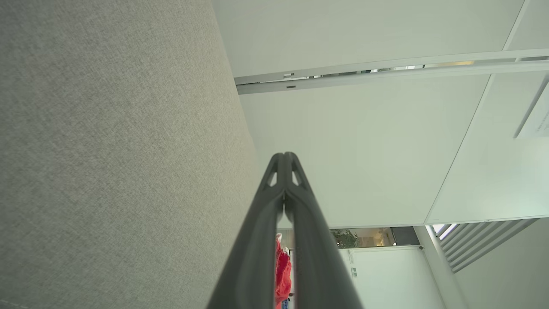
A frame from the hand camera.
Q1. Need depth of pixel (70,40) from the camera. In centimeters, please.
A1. 13.3

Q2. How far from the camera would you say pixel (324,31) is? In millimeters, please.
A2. 675

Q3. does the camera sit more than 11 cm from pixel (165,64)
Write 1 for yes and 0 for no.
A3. 1

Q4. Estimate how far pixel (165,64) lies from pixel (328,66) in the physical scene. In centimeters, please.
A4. 64.1

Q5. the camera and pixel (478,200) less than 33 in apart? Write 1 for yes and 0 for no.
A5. 0

